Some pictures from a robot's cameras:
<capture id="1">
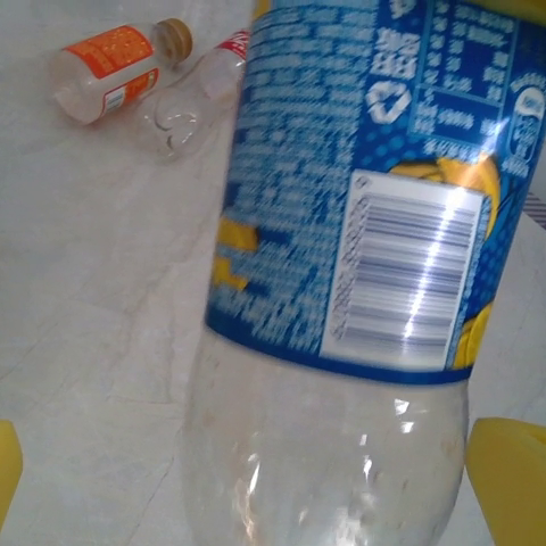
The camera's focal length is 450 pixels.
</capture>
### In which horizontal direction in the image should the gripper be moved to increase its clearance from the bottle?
Right.

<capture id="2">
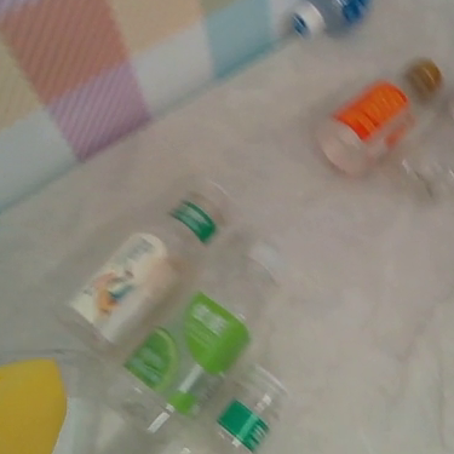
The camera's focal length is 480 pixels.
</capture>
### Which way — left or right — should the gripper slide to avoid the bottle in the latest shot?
Left.

